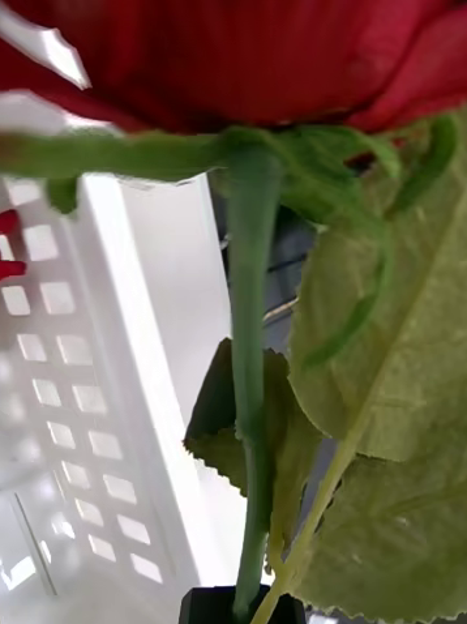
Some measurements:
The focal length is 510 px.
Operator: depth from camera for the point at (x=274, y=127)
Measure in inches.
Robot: approx. 3 in
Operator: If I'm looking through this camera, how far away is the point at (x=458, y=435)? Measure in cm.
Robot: approx. 8 cm
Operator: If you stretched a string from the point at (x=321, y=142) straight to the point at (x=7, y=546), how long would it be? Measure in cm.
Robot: approx. 29 cm
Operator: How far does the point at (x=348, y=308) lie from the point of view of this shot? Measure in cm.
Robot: approx. 8 cm
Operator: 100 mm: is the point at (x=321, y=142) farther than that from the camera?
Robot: no
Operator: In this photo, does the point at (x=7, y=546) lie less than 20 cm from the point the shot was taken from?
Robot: no
